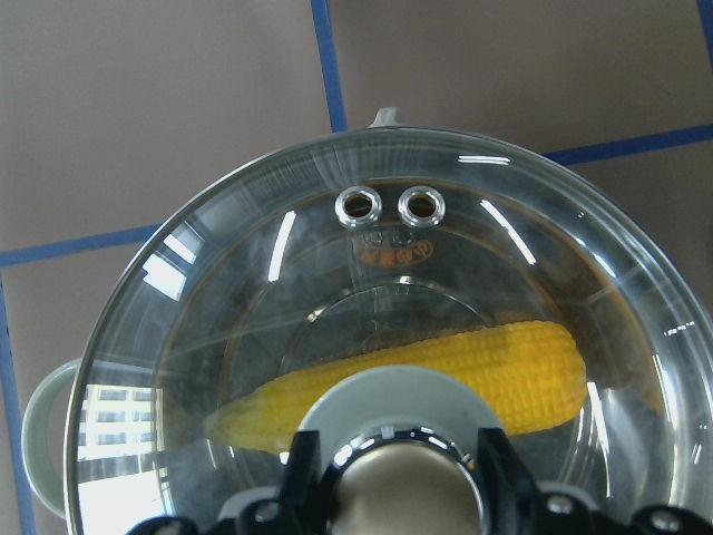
Measured in 3D, the distance from the surface at (225, 109) to the surface at (413, 68) is 12.5 centimeters.
From the look of it, the surface at (225, 109) is 33.6 centimeters from the camera.
A straight line from the surface at (675, 129) to the surface at (204, 35) would be 30.6 centimeters long.
